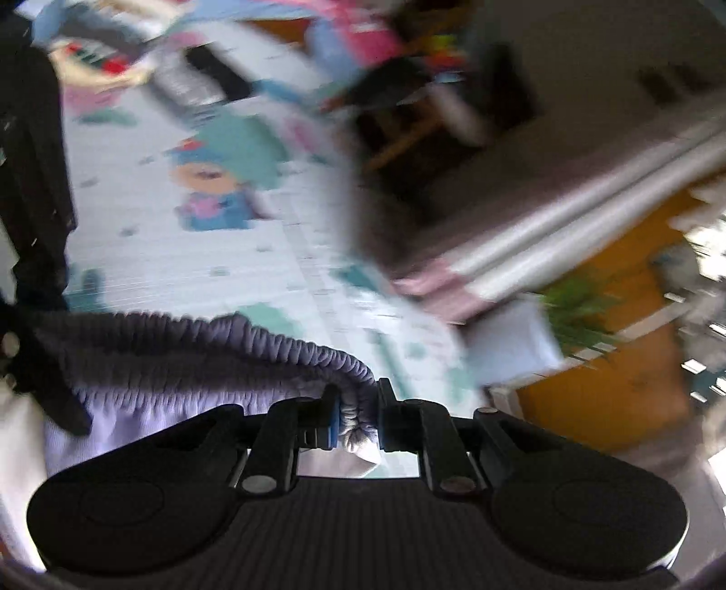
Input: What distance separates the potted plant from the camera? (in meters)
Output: 1.114
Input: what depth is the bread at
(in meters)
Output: No bread in view
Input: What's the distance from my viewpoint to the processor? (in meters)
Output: No processor in view
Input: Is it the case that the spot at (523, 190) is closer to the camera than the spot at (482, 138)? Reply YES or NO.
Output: YES
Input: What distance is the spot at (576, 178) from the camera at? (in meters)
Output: 0.664
